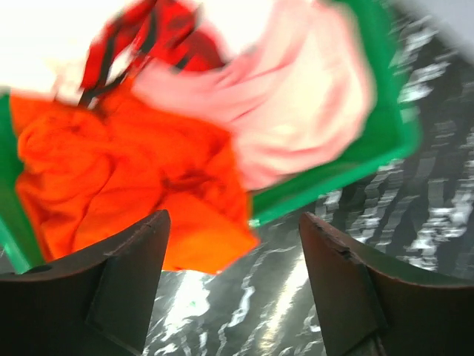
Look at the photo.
From the hand's current position, the orange shirt located at (111, 170) is to the left.
Only counting the approach direction, the orange shirt located at (111, 170) is forward of the fingertip plane by 8.0 centimeters.
